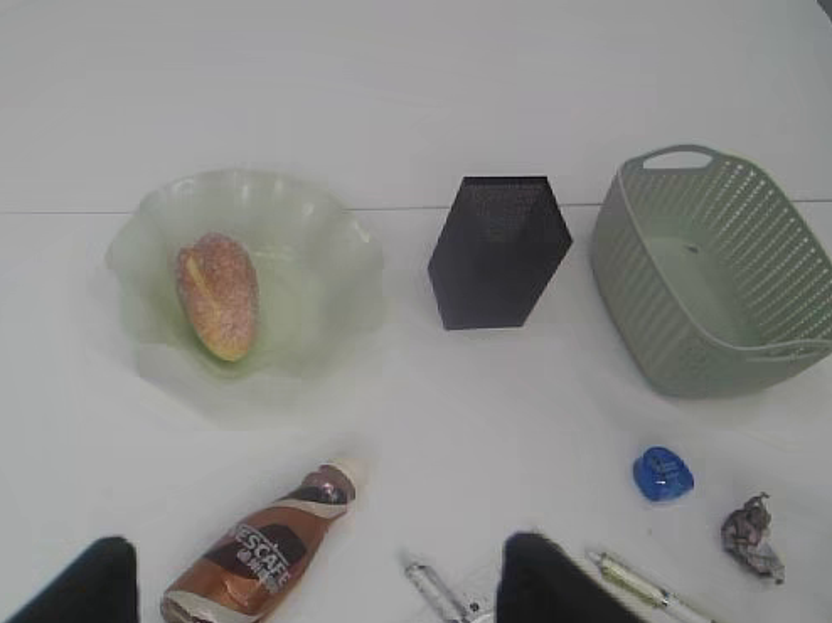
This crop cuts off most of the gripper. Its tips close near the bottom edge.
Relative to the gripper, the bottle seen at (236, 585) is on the left.
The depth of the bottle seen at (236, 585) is 50.2 cm.
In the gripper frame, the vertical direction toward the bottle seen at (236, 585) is down.
